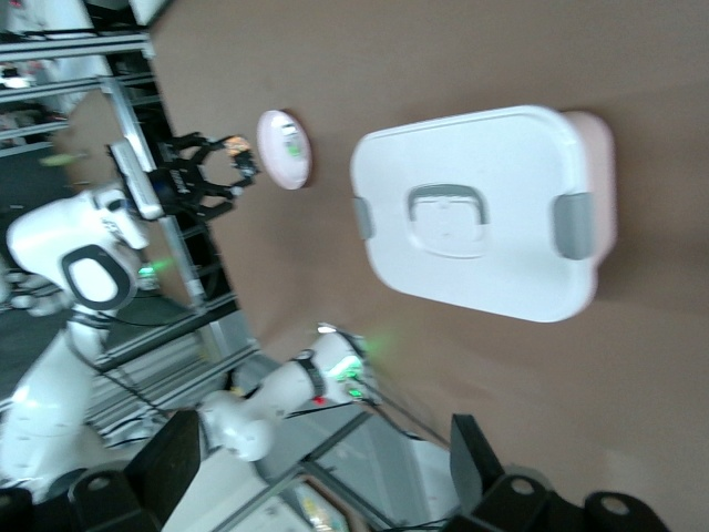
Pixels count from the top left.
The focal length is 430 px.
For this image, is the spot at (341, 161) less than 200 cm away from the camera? yes
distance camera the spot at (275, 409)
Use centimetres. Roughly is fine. 100 cm
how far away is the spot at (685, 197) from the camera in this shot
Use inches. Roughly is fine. 18 in
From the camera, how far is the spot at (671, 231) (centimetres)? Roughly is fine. 49 cm
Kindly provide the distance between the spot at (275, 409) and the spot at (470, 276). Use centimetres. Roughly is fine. 66 cm
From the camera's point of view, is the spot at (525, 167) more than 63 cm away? no
